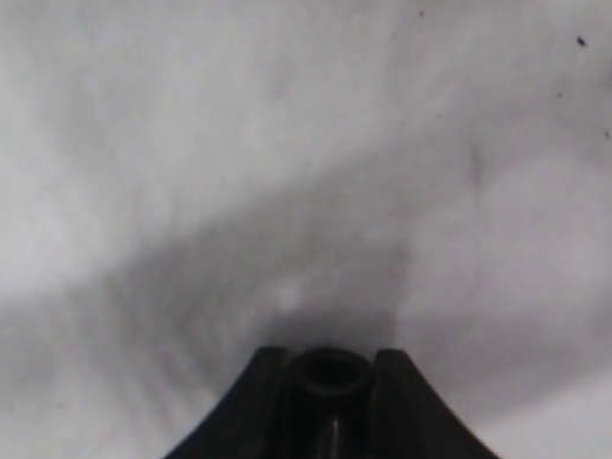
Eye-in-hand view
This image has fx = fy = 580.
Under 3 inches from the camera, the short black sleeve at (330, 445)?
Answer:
no
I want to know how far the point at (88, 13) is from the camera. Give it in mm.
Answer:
95 millimetres
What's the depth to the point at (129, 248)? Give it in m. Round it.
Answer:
0.11 metres
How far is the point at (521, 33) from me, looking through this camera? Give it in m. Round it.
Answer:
0.10 metres
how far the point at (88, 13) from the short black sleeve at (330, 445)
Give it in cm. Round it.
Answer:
8 centimetres
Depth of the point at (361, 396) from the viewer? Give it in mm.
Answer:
101 millimetres
